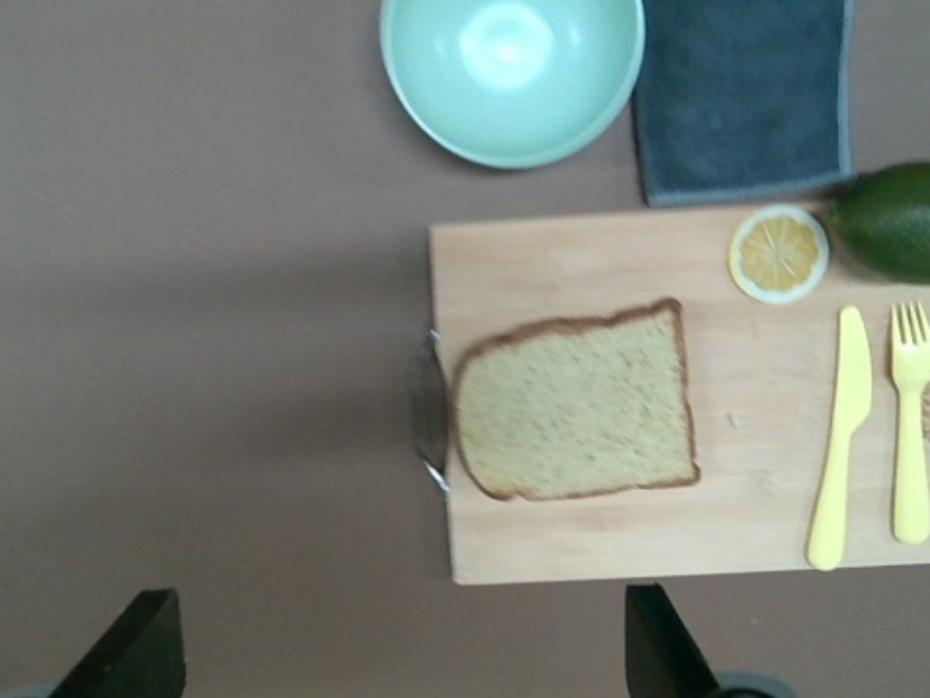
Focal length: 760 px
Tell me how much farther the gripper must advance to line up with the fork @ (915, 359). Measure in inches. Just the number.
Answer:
11.5
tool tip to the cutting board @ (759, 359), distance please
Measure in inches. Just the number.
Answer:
14.3
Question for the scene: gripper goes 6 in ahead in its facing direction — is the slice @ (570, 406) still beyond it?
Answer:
Yep
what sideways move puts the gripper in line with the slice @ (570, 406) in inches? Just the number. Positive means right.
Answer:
3.3
